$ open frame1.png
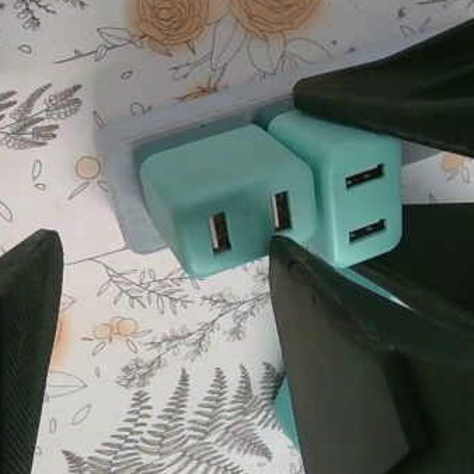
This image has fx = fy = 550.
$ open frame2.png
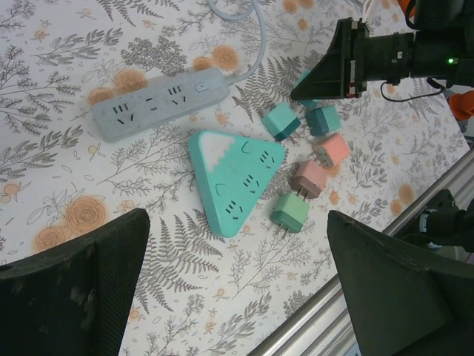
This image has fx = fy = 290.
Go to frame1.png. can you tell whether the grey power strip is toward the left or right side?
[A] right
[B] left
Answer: B
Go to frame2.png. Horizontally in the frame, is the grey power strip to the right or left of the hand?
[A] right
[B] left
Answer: B
